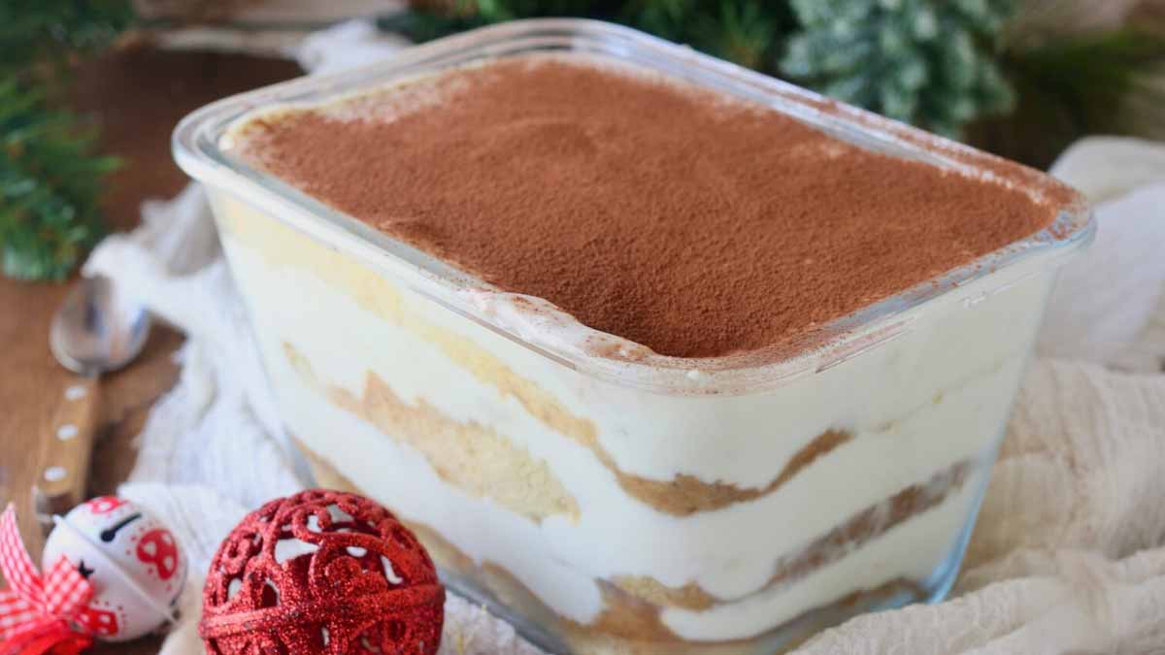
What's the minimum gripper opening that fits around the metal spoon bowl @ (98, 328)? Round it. approx. 3 cm
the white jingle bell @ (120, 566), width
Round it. approx. 3 cm
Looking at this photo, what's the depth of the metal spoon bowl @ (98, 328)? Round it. approx. 55 cm
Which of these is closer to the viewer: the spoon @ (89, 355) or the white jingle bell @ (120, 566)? the white jingle bell
